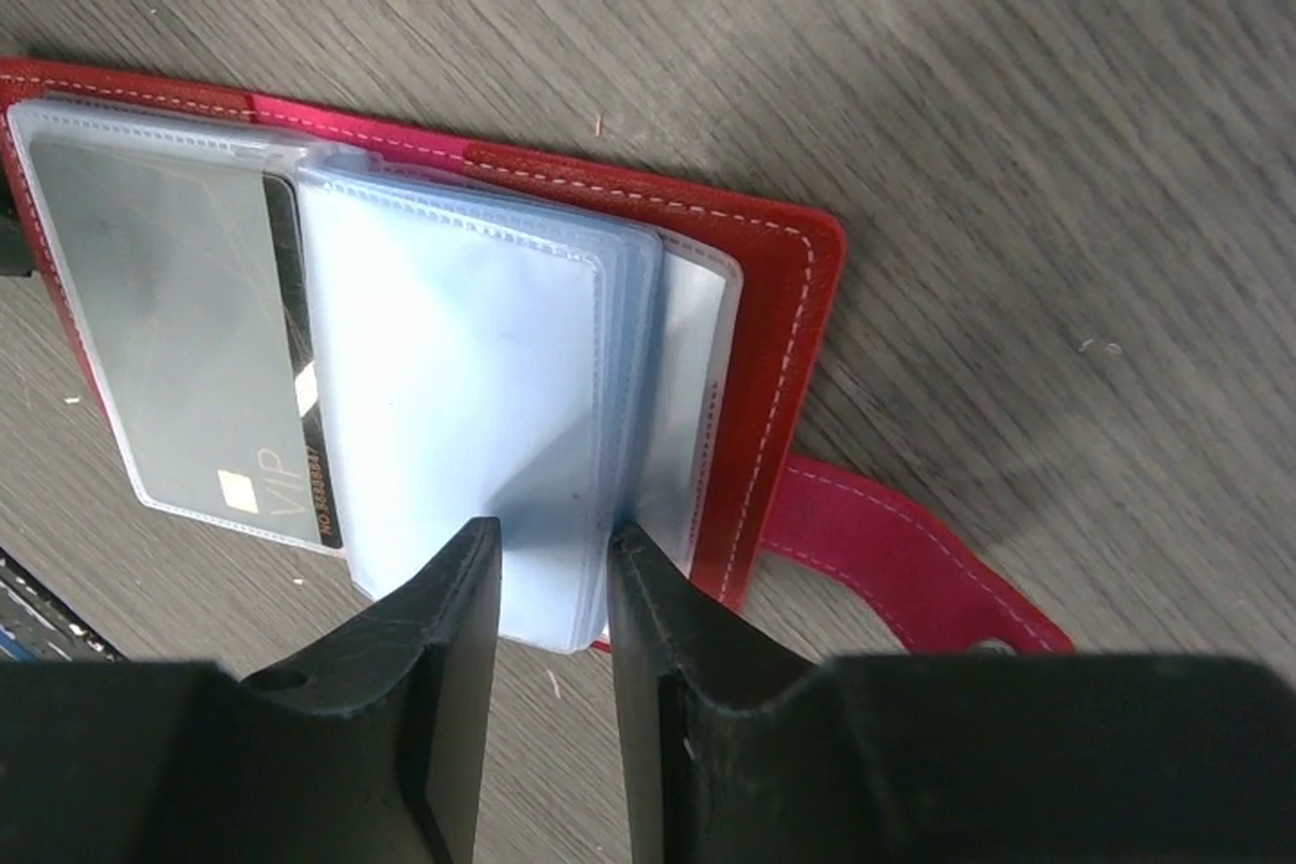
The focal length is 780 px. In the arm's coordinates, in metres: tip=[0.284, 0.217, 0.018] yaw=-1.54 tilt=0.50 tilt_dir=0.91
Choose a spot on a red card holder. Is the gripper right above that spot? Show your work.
Red card holder: pixel (805, 512)
Going straight down, the gripper lands at: (549, 535)
Gap right in the picture ≈ 0.046 m
Gap up in the picture ≈ 0.017 m
Picture right, in the arm's axes = (cos(yaw), sin(yaw)) = (cos(-1.54), sin(-1.54)) = (0.031, -1.000)
Picture up, in the arm's axes = (-sin(yaw), cos(yaw)) = (1.000, 0.031)
Move = gap right * picture right + gap up * picture up = 0.046 * (0.031, -1.000) + 0.017 * (1.000, 0.031) = (0.018, -0.045) m
Goal = tip + move = (0.284, 0.217) + (0.018, -0.045) = (0.302, 0.172) m
Distance to move = sqrt(0.018^2 + (-0.045)^2) = 0.048 m
Lined up (within 0.02 m)? 0.048 >= 0.02, so no
